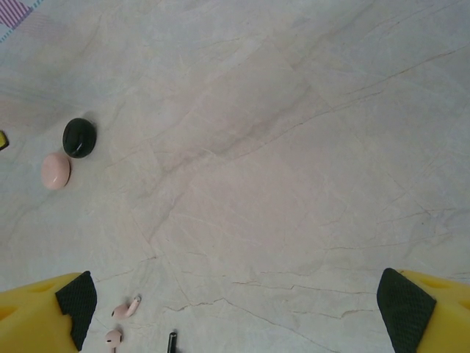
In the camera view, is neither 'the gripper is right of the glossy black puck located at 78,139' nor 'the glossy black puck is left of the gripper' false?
yes

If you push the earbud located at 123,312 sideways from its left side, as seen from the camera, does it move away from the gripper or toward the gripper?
toward the gripper

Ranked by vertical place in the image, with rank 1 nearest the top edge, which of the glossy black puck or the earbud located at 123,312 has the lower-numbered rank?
the glossy black puck

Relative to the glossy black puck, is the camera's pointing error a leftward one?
no

